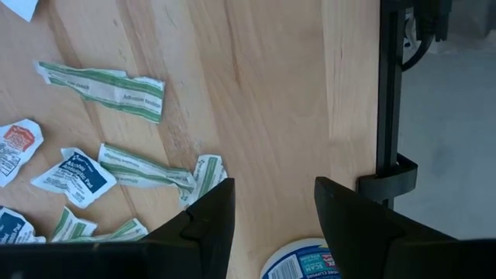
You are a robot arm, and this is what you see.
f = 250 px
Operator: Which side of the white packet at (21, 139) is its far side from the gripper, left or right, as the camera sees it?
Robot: left
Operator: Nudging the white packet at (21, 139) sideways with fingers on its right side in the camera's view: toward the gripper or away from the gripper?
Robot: away from the gripper
